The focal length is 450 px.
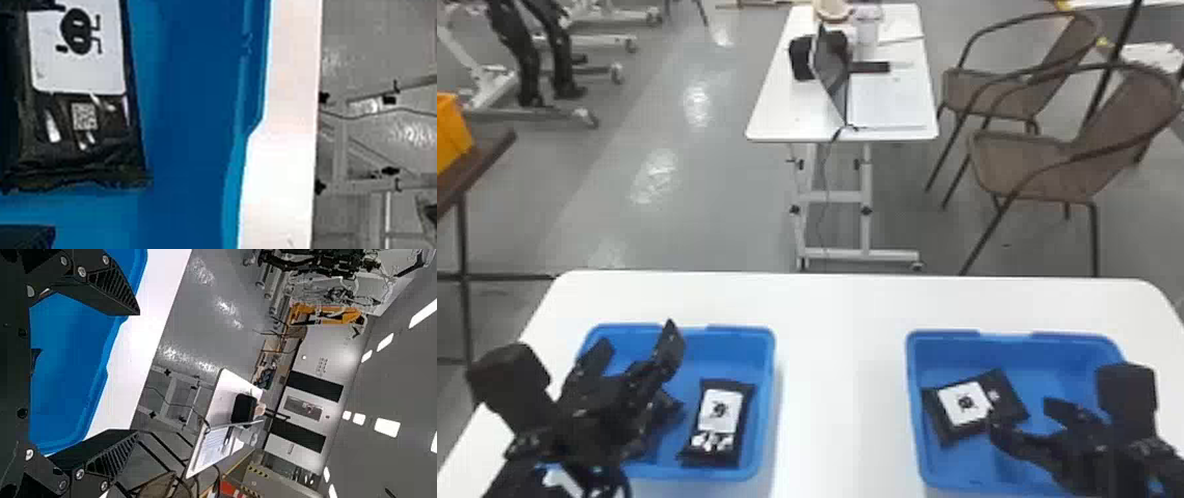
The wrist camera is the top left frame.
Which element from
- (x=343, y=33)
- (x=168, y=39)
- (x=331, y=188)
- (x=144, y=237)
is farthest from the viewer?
(x=343, y=33)

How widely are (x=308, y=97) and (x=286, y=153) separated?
7.3cm

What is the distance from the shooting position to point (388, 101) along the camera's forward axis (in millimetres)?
1202

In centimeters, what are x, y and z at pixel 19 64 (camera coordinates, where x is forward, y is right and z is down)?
(20.9, -9.5, -2.8)

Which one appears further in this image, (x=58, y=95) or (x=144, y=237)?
(x=144, y=237)

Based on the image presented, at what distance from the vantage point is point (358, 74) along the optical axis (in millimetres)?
2308

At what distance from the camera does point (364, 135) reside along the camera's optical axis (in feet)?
7.612

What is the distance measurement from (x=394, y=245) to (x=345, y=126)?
132.5 centimetres

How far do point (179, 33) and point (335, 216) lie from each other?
178.7cm

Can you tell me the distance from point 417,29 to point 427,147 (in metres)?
0.788

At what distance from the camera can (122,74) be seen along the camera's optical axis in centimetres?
25.3

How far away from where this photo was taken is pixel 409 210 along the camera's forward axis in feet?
8.224

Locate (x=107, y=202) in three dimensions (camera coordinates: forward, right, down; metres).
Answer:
(0.264, -0.066, 0.046)

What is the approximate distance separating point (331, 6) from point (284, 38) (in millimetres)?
1876

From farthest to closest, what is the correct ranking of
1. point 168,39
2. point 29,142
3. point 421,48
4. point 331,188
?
1. point 421,48
2. point 331,188
3. point 168,39
4. point 29,142

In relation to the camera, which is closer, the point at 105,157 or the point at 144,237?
the point at 105,157

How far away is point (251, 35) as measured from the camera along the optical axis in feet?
0.899

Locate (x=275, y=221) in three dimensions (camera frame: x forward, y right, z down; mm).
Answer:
(392, 50, 84)

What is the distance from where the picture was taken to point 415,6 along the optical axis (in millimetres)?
3023

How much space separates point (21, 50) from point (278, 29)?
10.60 inches

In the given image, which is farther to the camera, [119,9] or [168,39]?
[168,39]

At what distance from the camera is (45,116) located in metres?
0.214

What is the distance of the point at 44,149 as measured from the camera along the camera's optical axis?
210 millimetres
